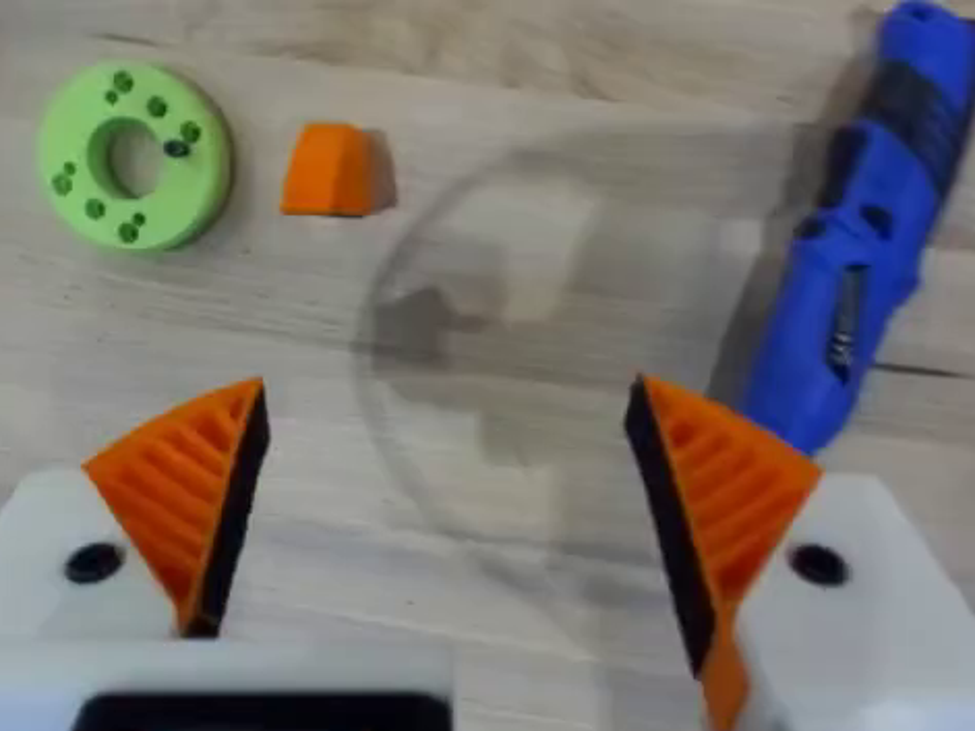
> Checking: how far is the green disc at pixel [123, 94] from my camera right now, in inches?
13.8
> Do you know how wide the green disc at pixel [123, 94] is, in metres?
0.091
